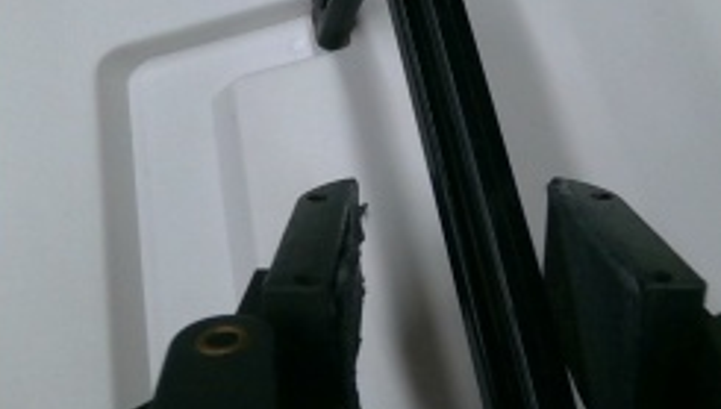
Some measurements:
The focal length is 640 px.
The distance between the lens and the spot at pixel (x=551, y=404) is 0.084m.
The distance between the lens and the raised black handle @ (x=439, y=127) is 0.119m.
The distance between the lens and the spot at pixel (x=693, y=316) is 0.067m.
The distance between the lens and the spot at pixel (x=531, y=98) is 0.170m.
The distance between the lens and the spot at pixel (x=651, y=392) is 0.071m.
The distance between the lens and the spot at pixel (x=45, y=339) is 0.181m.
